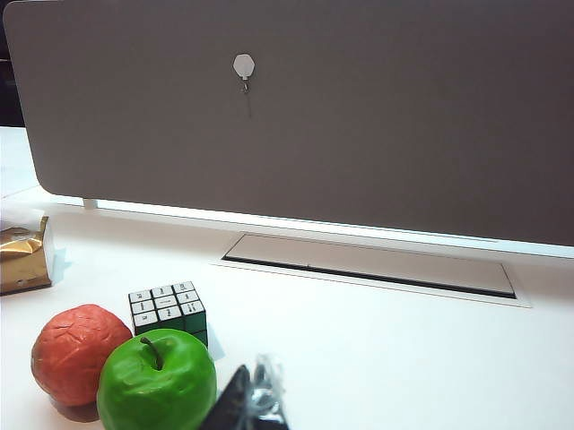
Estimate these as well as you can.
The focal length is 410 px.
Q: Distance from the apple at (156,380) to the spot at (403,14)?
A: 486 mm
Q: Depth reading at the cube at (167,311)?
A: 345 mm
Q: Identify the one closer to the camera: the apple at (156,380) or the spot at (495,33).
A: The apple at (156,380)
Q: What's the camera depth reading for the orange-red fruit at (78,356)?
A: 293 mm
